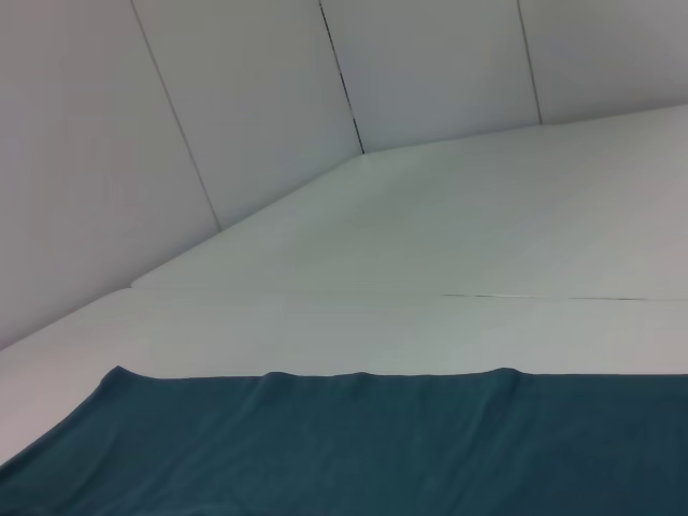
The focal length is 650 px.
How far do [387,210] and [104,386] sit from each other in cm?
44.9

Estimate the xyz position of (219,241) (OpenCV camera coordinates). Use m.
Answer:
(-0.207, -0.032, 1.038)

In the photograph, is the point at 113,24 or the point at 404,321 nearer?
the point at 404,321

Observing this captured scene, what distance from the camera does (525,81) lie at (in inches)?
42.43

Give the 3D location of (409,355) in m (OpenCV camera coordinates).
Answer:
(0.046, 0.074, 0.510)

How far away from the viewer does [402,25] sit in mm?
1162

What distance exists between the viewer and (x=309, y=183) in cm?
124.7

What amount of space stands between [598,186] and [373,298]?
0.29m

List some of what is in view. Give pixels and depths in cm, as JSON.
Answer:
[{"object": "shirt", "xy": [376, 453], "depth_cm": 40.1}, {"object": "white wall", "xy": [248, 97], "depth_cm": 113.0}]

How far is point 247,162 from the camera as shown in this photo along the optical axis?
3.721 ft

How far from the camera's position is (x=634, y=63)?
3.174ft

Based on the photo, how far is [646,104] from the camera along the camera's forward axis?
0.98m

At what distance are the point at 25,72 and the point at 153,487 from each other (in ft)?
2.13

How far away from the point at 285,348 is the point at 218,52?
66.6 cm

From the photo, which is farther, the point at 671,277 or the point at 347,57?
the point at 347,57

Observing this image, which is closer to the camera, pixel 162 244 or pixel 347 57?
pixel 162 244

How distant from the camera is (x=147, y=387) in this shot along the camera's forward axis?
0.58 metres

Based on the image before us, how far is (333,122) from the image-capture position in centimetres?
128.5
